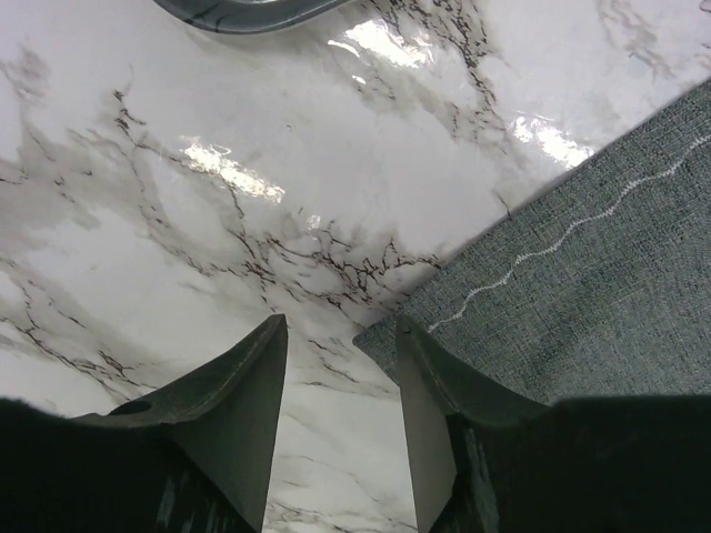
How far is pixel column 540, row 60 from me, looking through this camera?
~146 mm
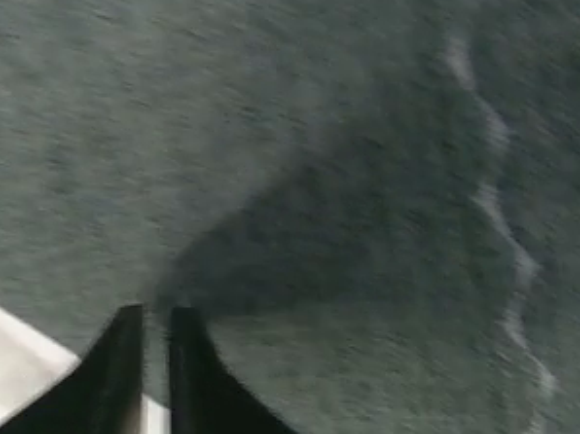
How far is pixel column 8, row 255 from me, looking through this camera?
~161 mm
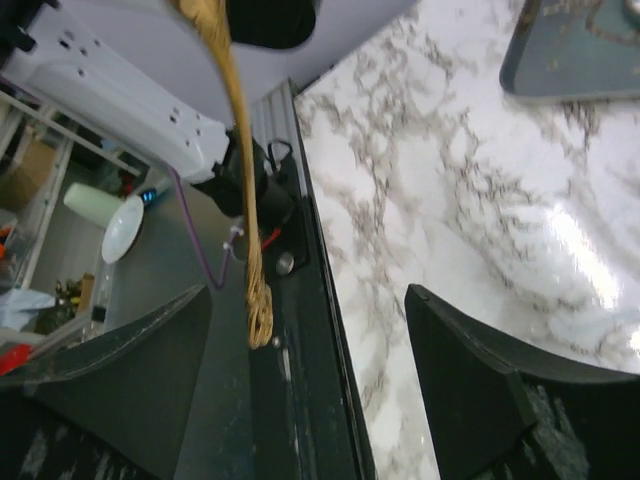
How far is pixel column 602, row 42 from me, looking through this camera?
~375 mm
